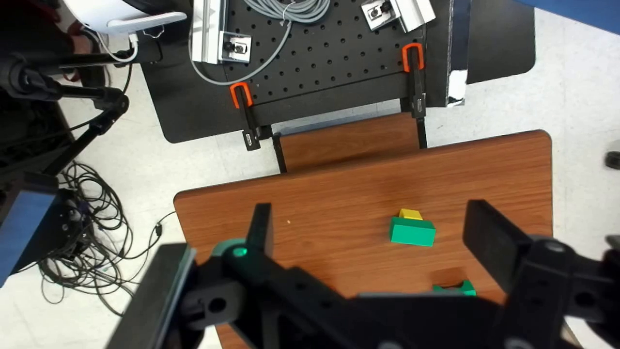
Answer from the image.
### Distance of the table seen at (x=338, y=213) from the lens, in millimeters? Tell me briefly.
Approximately 586mm.

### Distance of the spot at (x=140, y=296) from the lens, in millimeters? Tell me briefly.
Approximately 92mm.

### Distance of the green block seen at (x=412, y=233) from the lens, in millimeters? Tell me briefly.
Approximately 520mm.

